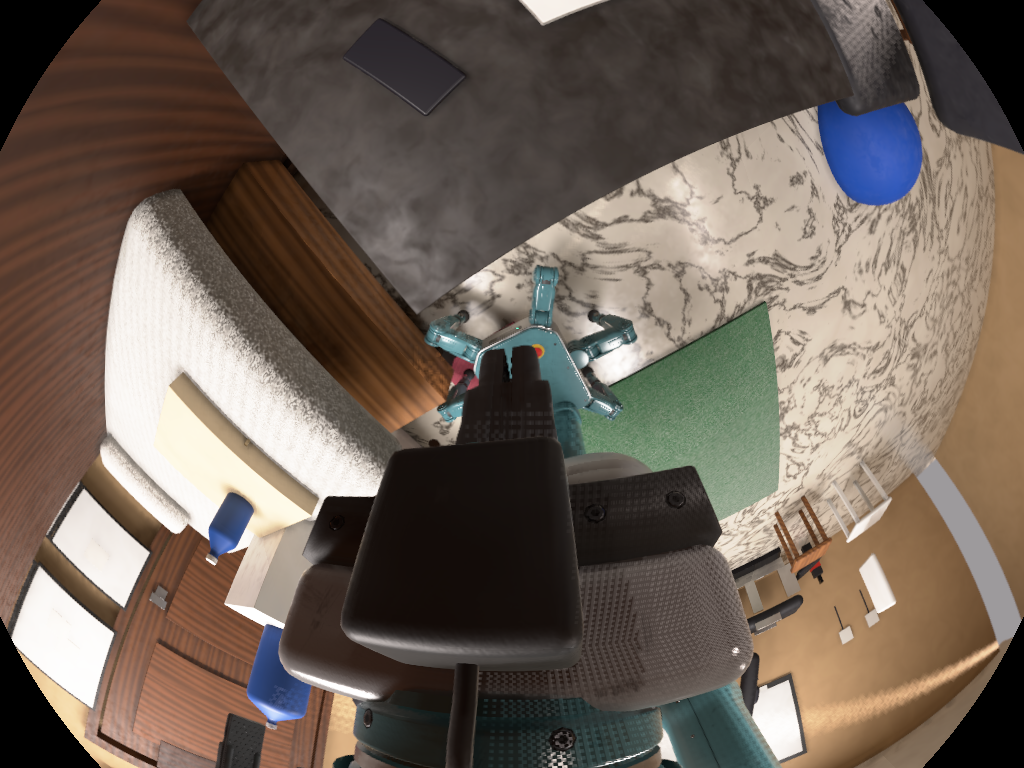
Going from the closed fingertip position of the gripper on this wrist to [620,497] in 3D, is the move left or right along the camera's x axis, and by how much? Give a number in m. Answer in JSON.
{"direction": "right", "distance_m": 0.023}

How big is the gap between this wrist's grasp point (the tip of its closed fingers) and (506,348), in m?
0.817

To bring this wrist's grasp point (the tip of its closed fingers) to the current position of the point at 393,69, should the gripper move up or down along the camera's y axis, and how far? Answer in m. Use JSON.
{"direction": "up", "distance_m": 0.303}

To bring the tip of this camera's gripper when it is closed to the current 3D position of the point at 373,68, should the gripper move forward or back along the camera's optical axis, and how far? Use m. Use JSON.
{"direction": "forward", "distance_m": 0.054}

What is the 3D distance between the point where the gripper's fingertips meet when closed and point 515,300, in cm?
104.3

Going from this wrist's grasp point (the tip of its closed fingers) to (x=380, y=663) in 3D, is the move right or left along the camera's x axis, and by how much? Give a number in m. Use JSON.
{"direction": "left", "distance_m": 0.024}

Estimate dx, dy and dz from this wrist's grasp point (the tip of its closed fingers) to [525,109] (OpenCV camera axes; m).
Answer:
(0.013, -0.260, 0.094)

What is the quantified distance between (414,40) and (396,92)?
0.203 ft

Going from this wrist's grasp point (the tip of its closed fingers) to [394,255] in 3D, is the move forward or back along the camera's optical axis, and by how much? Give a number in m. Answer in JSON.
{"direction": "forward", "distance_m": 0.182}

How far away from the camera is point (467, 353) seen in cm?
101.3

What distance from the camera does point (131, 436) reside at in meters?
0.727

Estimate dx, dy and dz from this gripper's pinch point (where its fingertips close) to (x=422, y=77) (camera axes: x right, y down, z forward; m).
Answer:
(-0.087, -0.290, 0.065)

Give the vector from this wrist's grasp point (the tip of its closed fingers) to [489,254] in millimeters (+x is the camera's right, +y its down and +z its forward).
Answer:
(-24, -132, 184)

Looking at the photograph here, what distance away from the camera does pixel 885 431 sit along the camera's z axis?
160.8cm

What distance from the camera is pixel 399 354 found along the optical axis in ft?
3.094

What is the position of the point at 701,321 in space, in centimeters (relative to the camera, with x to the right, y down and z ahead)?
(75.0, -24.7, 118.2)

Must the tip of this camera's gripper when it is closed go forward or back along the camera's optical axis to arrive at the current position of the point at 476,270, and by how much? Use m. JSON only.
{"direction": "forward", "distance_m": 0.194}

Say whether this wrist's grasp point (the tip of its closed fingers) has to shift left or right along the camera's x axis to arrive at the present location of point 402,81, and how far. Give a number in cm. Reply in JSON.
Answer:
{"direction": "left", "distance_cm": 10.7}

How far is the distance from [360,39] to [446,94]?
0.124 meters

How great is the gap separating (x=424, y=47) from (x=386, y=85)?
54 mm
